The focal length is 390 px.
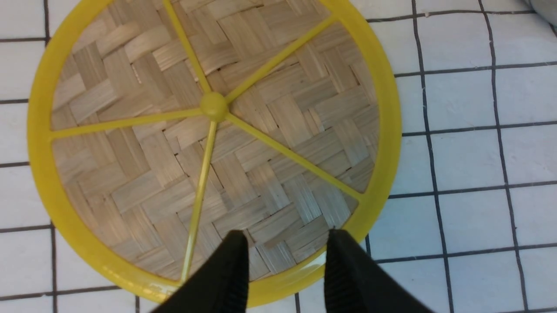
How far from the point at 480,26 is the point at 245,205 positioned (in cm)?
19.7

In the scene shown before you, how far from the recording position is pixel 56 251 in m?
0.231

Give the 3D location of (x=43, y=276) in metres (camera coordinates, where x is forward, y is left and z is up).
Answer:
(0.229, 0.137, -0.067)

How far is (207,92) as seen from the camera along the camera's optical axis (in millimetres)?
210

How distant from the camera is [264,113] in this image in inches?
8.45

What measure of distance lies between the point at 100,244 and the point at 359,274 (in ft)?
0.563

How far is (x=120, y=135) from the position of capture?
214 mm

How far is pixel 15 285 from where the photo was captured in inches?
8.95

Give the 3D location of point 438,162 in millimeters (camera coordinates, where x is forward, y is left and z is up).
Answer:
(251, -101, -1)

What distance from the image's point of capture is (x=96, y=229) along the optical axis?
0.214 m

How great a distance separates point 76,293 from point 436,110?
0.807 feet

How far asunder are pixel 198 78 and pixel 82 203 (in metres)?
0.093

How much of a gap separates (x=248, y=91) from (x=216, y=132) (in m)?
0.028

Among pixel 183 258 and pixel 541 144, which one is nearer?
pixel 183 258

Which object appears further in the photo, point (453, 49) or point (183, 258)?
point (453, 49)

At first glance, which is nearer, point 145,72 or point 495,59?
point 145,72

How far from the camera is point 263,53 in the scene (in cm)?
22.2

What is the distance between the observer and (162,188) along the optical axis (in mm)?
210

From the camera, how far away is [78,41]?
230mm

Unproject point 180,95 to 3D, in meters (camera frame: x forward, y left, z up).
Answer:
(0.213, 0.054, 0.036)

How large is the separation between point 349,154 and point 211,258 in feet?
0.471
